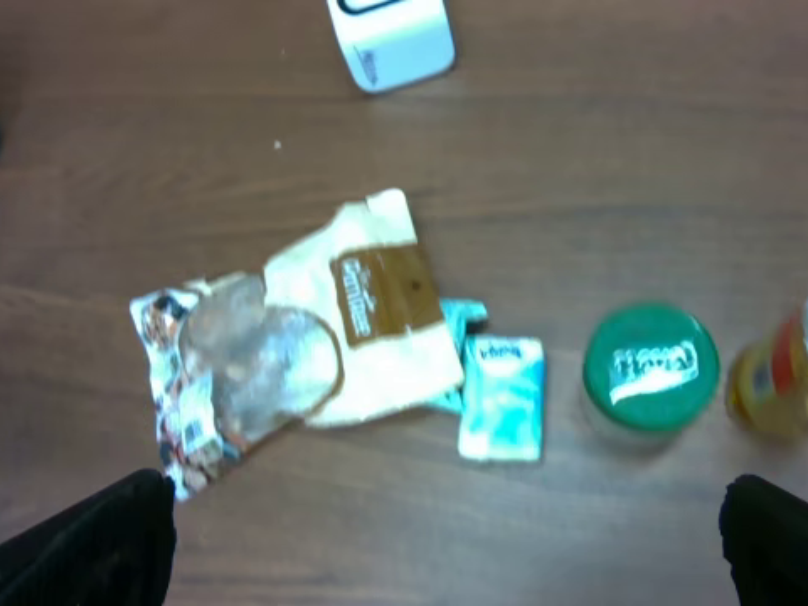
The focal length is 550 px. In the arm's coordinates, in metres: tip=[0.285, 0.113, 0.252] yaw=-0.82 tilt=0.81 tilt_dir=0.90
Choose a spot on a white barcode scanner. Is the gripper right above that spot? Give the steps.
White barcode scanner: at (393, 32)
Going straight down, the gripper lands at: (526, 507)
Gap right in the image ≈ -0.092 m
Gap up in the image ≈ 0.351 m
Image right, in the arm's axes = (cos(yaw), sin(yaw)) = (cos(-0.82), sin(-0.82)) = (0.682, -0.731)
Image up, in the arm's axes = (-sin(yaw), cos(yaw)) = (0.731, 0.682)
Move = gap right × image right + gap up × image up = -0.092 × (0.682, -0.731) + 0.351 × (0.731, 0.682) = (0.194, 0.307) m
Target = tip + move = (0.285, 0.113) + (0.194, 0.307) = (0.479, 0.420) m
Distance to move = √(0.194² + 0.307²) = 0.363 m
Lined up (within 0.02 m)? 0.363 ≥ 0.02, so no
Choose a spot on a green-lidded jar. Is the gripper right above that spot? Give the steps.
Green-lidded jar: at (652, 367)
Going straight down, the gripper lands at: (526, 507)
Gap right in the image ≈ 0.068 m
Gap up in the image ≈ 0.066 m
Image right, in the arm's axes = (cos(yaw), sin(yaw)) = (cos(-0.82), sin(-0.82)) = (0.682, -0.731)
Image up, in the arm's axes = (-sin(yaw), cos(yaw)) = (0.731, 0.682)
Move = gap right × image right + gap up × image up = 0.068 × (0.682, -0.731) + 0.066 × (0.731, 0.682) = (0.095, -0.005) m
Target = tip + move = (0.285, 0.113) + (0.095, -0.005) = (0.380, 0.108) m
Distance to move = √(0.095² + (-0.005)²) = 0.095 m
Lined up (within 0.02 m)? 0.095 ≥ 0.02, so no
